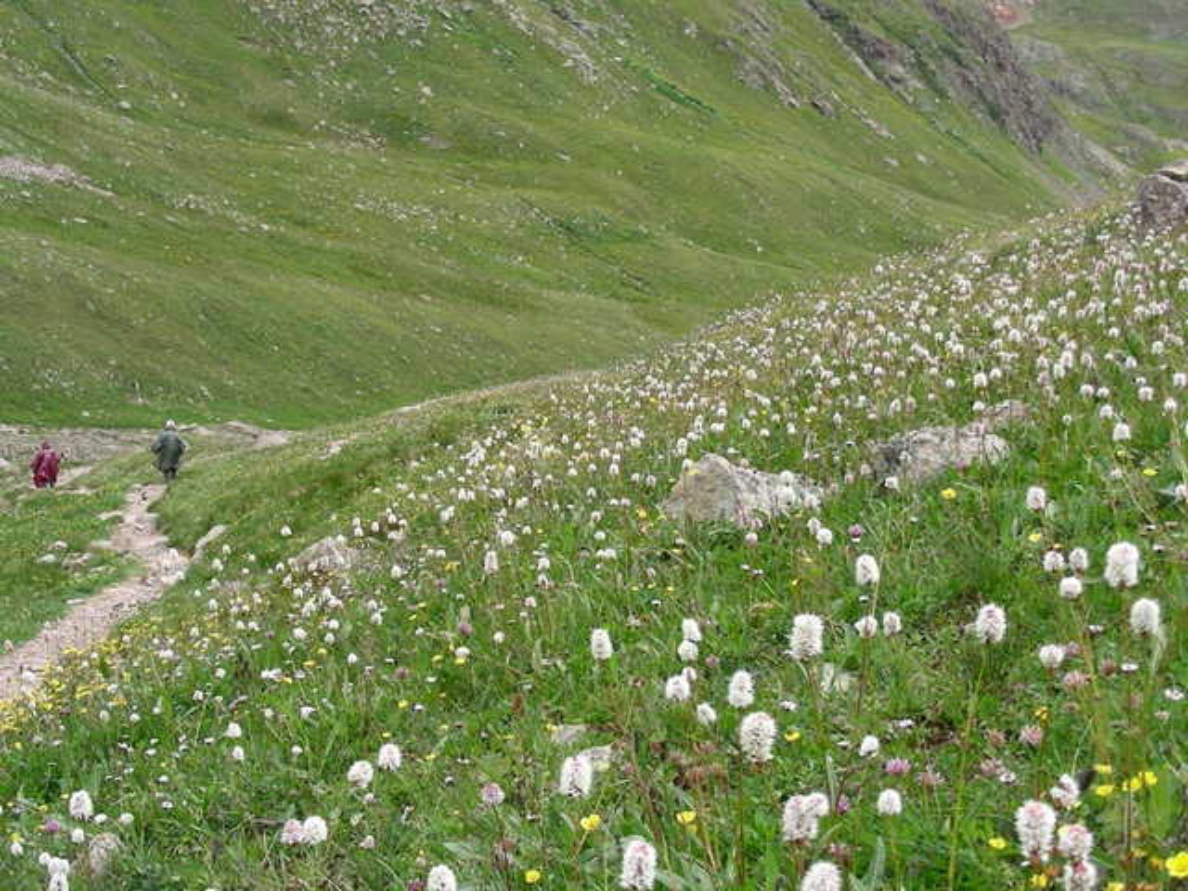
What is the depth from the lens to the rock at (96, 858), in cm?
504.7
